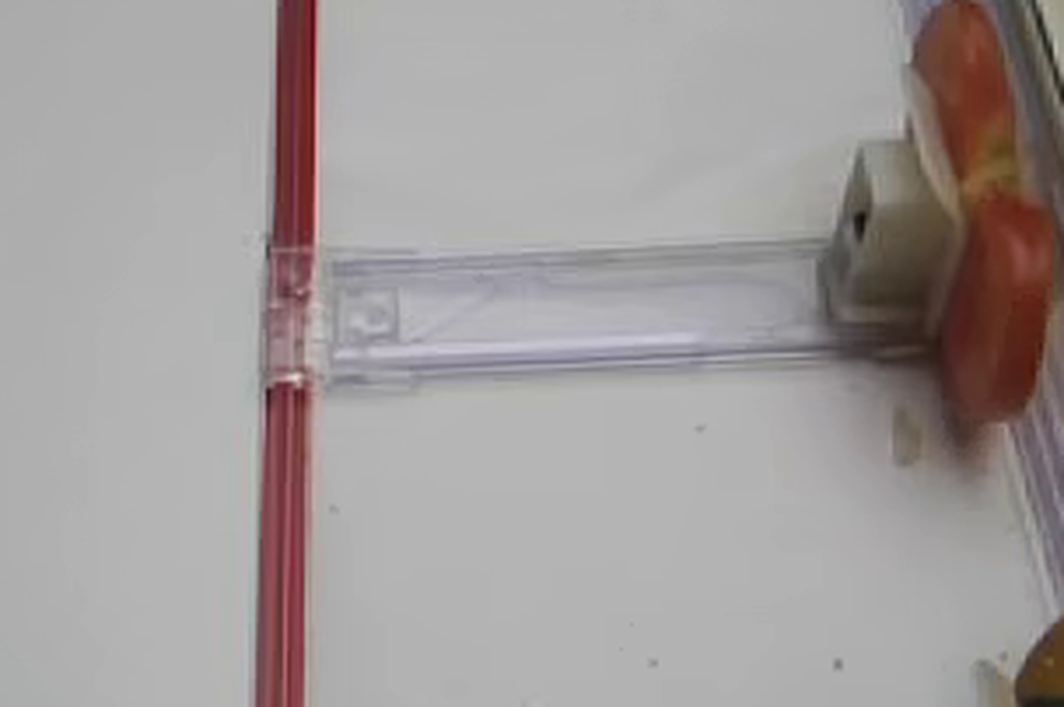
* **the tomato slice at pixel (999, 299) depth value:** 33.8 cm.
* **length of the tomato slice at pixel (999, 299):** 4.6 cm.
